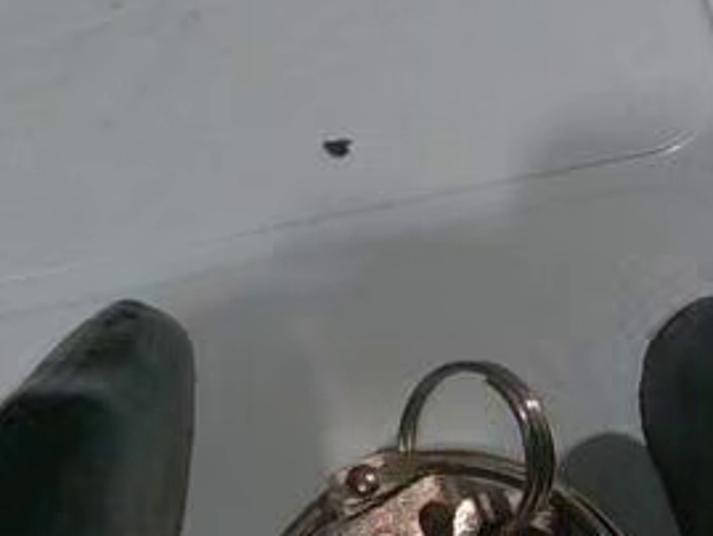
The surface at (539,441) has a depth from the camera of 10.9 centimetres.
The surface at (709,348) has a depth from the camera of 9.8 centimetres.
The surface at (412,362) has a depth from the camera of 11.1 centimetres.
The surface at (83,423) has a depth from the camera of 7.4 centimetres.
The surface at (314,325) has a depth from the camera of 11.6 centimetres.
The surface at (674,197) has a depth from the camera of 12.6 centimetres.
The surface at (205,322) has a depth from the camera of 11.8 centimetres.
The distance separating the surface at (709,348) and the surface at (205,322) is roughly 5.3 centimetres.
